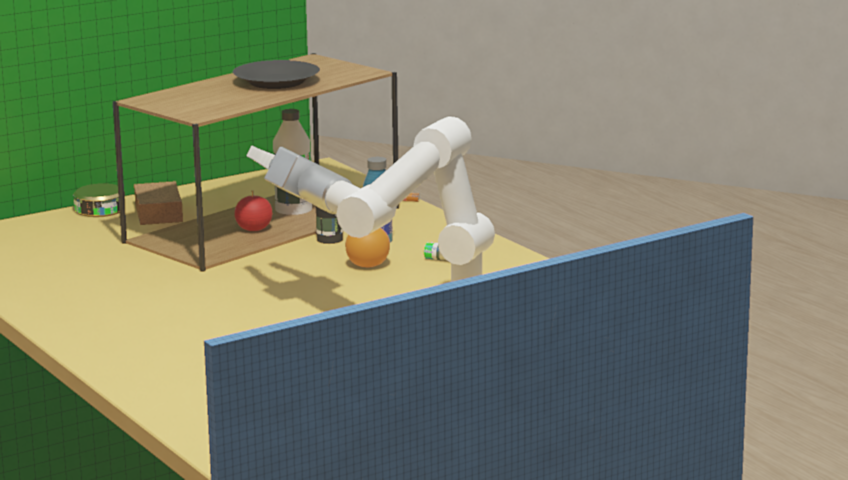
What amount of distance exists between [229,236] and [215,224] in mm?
68

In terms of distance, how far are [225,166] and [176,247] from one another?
1.610 ft

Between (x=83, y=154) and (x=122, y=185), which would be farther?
(x=83, y=154)

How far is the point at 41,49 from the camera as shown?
3.438 meters

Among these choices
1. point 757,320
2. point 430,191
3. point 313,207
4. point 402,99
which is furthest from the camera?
point 402,99

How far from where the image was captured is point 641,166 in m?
6.168

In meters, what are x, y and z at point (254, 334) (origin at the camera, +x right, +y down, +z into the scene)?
(-0.197, 0.110, 2.371)

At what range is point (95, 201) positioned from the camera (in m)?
3.382

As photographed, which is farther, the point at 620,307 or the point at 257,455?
the point at 620,307

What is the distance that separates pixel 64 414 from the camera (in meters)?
3.650

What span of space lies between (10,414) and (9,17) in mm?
707

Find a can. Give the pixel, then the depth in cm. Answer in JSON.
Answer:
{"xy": [97, 200], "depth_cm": 338.2}

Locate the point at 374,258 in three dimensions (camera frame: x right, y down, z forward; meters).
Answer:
(-0.076, 0.028, 3.116)

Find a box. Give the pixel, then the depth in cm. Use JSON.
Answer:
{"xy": [158, 203], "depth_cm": 334.7}

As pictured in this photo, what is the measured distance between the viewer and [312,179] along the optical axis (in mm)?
2875

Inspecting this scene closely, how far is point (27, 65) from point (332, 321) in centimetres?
121.7

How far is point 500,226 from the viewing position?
5726 millimetres

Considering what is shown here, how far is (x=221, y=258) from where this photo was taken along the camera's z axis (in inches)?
125.03

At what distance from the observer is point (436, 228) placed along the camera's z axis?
10.886 ft
